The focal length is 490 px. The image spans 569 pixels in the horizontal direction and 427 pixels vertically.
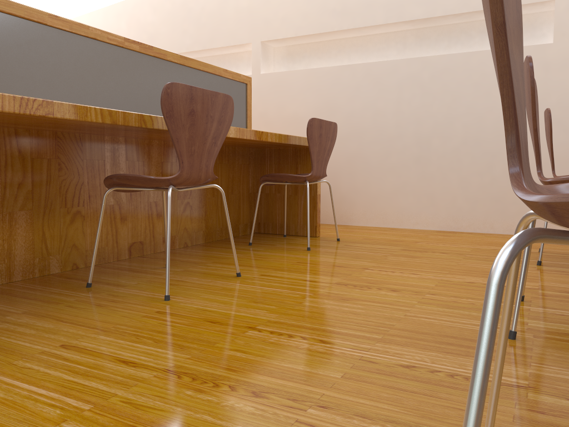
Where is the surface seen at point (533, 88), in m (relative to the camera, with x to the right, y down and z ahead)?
(0.59, -0.29, 1.16)

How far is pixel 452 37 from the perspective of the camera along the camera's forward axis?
353cm

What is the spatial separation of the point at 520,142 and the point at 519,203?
122 inches

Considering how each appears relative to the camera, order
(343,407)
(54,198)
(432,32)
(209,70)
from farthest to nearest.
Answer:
(432,32) > (209,70) > (54,198) > (343,407)

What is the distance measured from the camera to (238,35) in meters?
4.13

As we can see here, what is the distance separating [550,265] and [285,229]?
148 centimetres

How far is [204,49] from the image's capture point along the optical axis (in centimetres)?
430

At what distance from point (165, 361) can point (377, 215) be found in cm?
279

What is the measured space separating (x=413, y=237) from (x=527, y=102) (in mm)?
1902

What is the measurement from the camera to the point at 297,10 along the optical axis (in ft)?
12.6

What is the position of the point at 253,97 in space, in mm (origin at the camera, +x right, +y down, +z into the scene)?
(-256, -968, 4098)

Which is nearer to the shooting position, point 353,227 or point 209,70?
point 209,70

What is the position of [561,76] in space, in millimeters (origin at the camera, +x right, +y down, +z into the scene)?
(1712, -846, 3045)

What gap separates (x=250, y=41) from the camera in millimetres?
4072

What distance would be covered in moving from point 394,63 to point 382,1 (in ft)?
1.49

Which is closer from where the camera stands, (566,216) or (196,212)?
(566,216)

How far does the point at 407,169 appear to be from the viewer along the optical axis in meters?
3.54

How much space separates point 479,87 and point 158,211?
225cm

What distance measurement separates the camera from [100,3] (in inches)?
197

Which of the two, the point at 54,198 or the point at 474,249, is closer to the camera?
the point at 54,198

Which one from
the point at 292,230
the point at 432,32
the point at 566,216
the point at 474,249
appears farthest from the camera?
the point at 432,32

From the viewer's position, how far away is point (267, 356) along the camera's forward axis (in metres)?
1.08

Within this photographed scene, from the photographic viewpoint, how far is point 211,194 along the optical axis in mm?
2842
